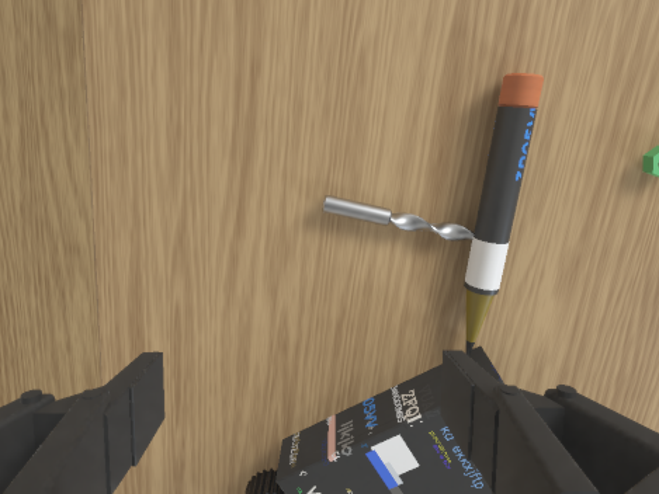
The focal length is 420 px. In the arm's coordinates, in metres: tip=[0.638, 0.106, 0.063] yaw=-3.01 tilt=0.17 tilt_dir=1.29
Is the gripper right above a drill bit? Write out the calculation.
Drill bit: at (395, 219)
Going straight down, the gripper lands at: (314, 292)
Gap right in the image ≈ 0.039 m
Gap up in the image ≈ 0.041 m
Image right, in the arm's axes = (cos(yaw), sin(yaw)) = (cos(-3.01), sin(-3.01)) = (-0.991, -0.131)
Image up, in the arm's axes = (-sin(yaw), cos(yaw)) = (0.131, -0.991)
Move = gap right × image right + gap up × image up = 0.039 × (-0.991, -0.131) + 0.041 × (0.131, -0.991) = (-0.033, -0.046) m
New position = tip + move = (0.638, 0.106) + (-0.033, -0.046) = (0.605, 0.060) m
Distance to move = √((-0.033)² + (-0.046)²) = 0.057 m
Lined up (within 0.02 m)? 0.057 ≥ 0.02, so no
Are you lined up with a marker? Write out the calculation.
Marker: at (499, 195)
Going straight down, the gripper lands at: (314, 292)
Gap right in the image ≈ 0.082 m
Gap up in the image ≈ 0.055 m
Image right, in the arm's axes = (cos(yaw), sin(yaw)) = (cos(-3.01), sin(-3.01)) = (-0.991, -0.131)
Image up, in the arm's axes = (-sin(yaw), cos(yaw)) = (0.131, -0.991)
Move = gap right × image right + gap up × image up = 0.082 × (-0.991, -0.131) + 0.055 × (0.131, -0.991) = (-0.074, -0.065) m
New position = tip + move = (0.638, 0.106) + (-0.074, -0.065) = (0.564, 0.041) m
Distance to move = √((-0.074)² + (-0.065)²) = 0.098 m
Lined up (within 0.02 m)? 0.098 ≥ 0.02, so no
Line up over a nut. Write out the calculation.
Nut: at (654, 162)
Going straight down, the gripper lands at: (314, 292)
Gap right in the image ≈ 0.150 m
Gap up in the image ≈ 0.070 m
Image right, in the arm's axes = (cos(yaw), sin(yaw)) = (cos(-3.01), sin(-3.01)) = (-0.991, -0.131)
Image up, in the arm's axes = (-sin(yaw), cos(yaw)) = (0.131, -0.991)
Move = gap right × image right + gap up × image up = 0.150 × (-0.991, -0.131) + 0.070 × (0.131, -0.991) = (-0.139, -0.089) m
New position = tip + move = (0.638, 0.106) + (-0.139, -0.089) = (0.499, 0.017) m
Distance to move = √((-0.139)² + (-0.089)²) = 0.165 m
Lined up before the move (within 0.02 m)? 0.165 ≥ 0.02, so no
